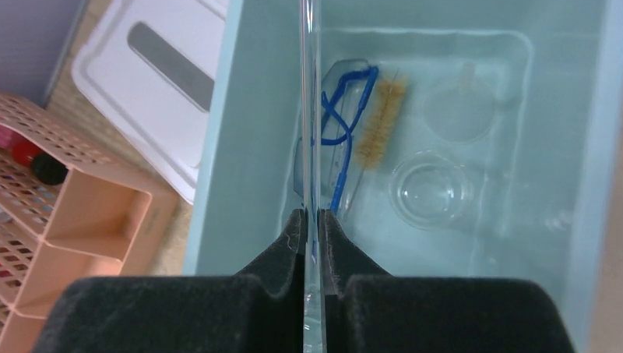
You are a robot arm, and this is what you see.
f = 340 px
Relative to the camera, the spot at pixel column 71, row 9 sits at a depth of 50.0cm.
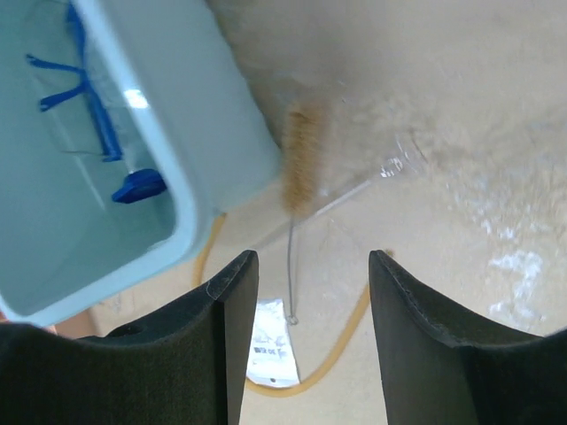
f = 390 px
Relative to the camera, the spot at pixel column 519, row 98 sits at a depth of 23.1cm.
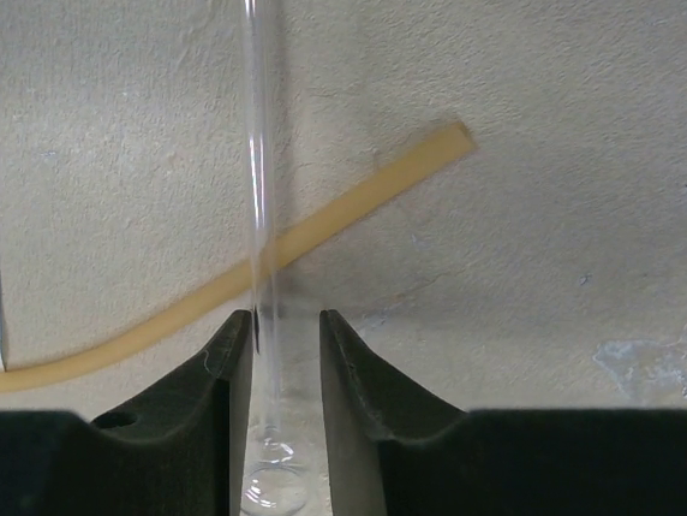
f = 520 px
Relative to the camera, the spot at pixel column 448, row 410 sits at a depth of 8.0cm.
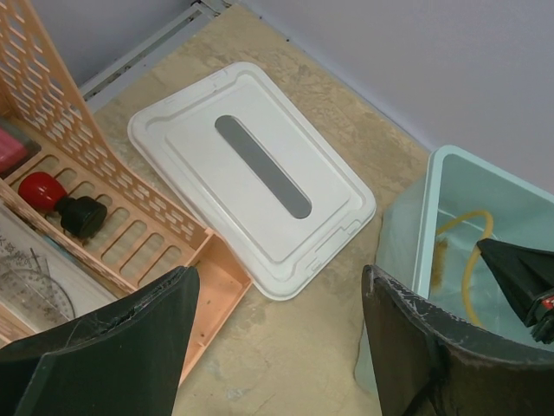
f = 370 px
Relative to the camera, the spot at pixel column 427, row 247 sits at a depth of 35.3cm.
